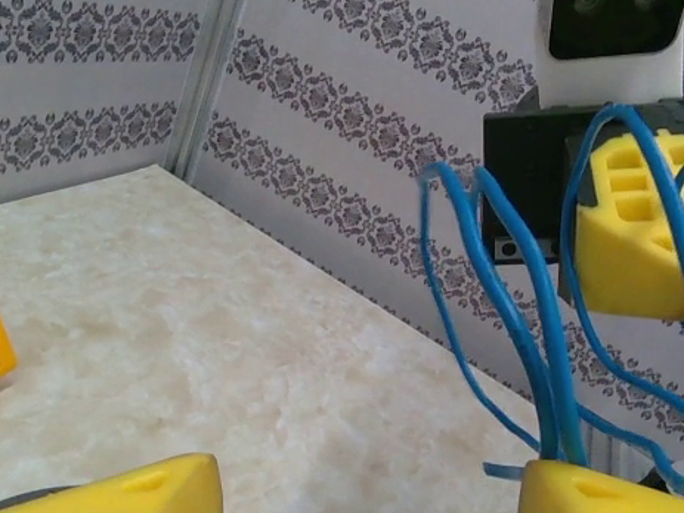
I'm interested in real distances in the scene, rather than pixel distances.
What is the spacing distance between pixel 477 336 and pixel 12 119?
655mm

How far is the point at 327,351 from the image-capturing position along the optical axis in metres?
0.703

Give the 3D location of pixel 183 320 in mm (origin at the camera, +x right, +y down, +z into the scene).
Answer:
(-175, 71, 651)

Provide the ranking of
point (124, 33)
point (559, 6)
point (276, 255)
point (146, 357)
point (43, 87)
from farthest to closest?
point (276, 255) > point (124, 33) > point (43, 87) > point (146, 357) > point (559, 6)

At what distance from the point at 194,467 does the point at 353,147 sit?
2.561ft

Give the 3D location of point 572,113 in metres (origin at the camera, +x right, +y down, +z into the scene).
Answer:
(0.082, -0.051, 0.204)

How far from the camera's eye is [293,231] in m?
0.928

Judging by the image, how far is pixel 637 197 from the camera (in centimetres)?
16.5

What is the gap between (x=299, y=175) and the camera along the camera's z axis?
89.2 cm

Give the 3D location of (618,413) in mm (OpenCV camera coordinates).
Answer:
(390, 221, 794)

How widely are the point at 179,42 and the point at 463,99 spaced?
1.319ft

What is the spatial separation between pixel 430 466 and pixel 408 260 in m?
0.333

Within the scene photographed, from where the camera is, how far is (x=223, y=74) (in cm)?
89.1

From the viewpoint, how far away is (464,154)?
0.777 m

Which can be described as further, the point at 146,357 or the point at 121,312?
the point at 121,312

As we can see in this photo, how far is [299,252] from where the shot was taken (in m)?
0.934

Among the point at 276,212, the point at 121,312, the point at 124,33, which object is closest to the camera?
the point at 121,312

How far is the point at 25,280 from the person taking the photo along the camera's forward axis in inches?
23.98

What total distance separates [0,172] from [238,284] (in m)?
0.299

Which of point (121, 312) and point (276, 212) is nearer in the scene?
point (121, 312)

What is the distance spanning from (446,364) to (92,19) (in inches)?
23.80

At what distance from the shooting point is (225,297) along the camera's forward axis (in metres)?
0.714

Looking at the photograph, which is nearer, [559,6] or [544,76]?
[559,6]
